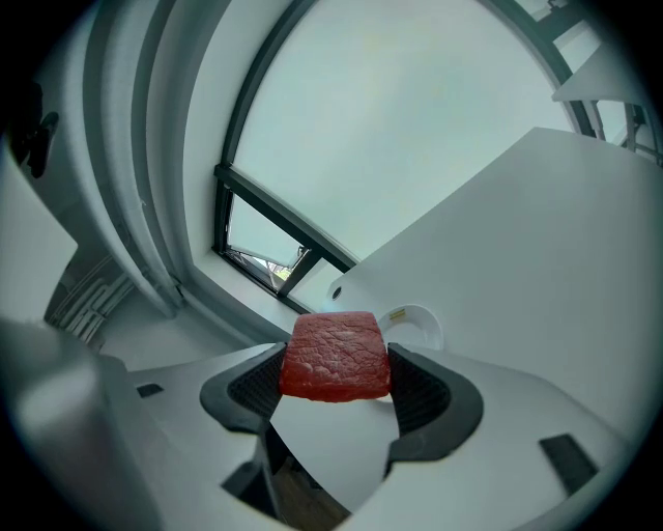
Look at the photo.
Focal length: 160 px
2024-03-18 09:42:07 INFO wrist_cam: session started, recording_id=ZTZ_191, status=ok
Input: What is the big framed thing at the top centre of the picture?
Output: It is a large window with a dark frame.
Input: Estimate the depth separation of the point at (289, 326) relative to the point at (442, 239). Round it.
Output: About 122 cm.
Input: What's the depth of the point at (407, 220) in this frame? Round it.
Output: About 75 cm.
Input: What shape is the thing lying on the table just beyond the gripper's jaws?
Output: It is round.
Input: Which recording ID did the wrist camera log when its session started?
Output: The recording ID is ZTZ_191.
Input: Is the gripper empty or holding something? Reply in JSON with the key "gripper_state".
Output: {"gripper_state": "holding something"}
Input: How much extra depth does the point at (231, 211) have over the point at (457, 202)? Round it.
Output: About 77 cm.
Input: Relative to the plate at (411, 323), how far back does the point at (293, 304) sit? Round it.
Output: About 140 cm.
